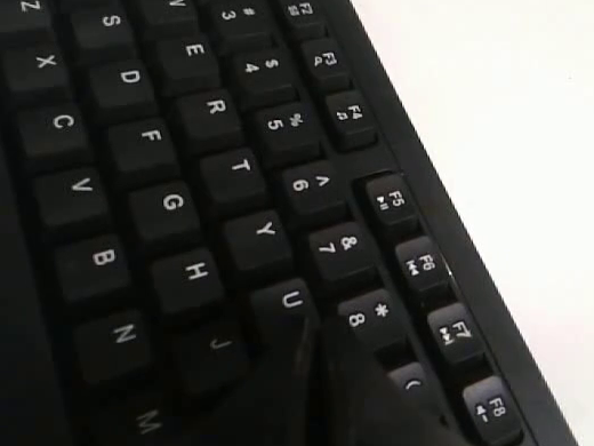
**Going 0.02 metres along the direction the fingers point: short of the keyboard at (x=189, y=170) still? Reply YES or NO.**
YES

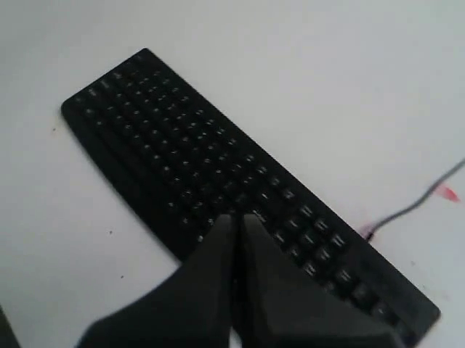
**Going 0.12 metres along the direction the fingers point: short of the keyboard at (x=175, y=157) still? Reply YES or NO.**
YES

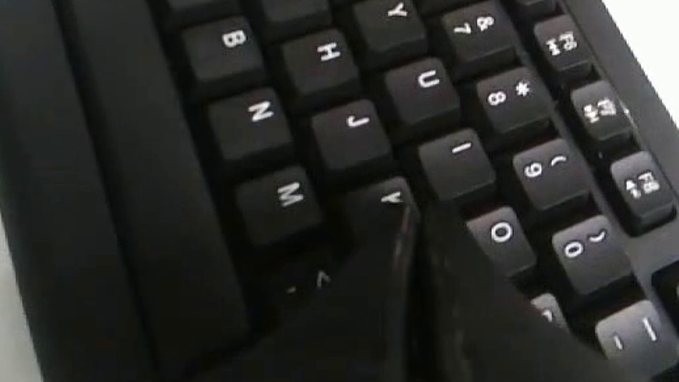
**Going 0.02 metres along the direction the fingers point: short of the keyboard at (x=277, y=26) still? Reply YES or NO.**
YES

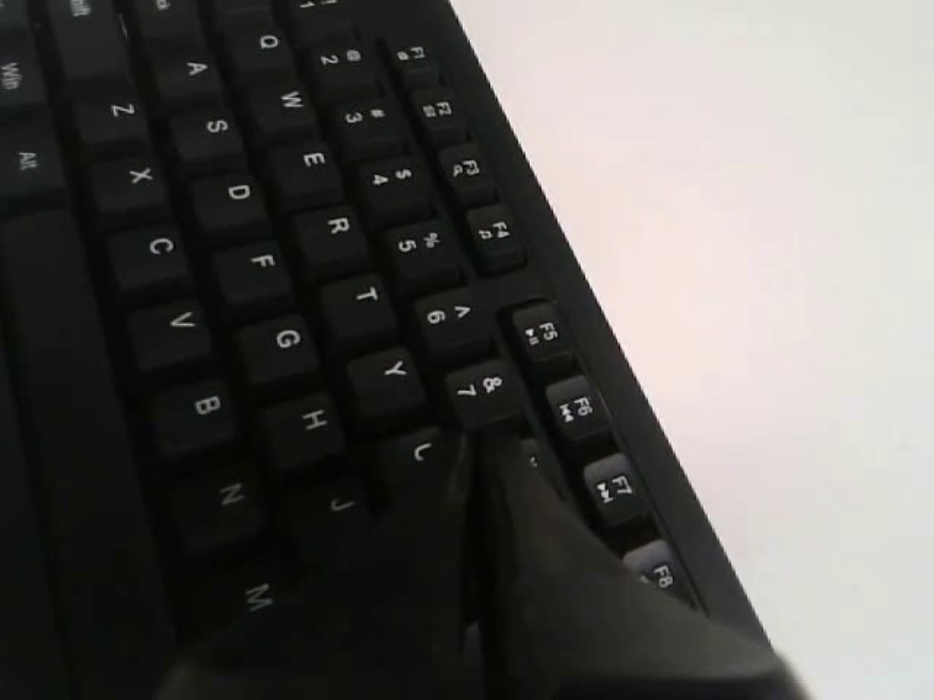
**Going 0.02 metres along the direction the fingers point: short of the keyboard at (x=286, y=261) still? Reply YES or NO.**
YES

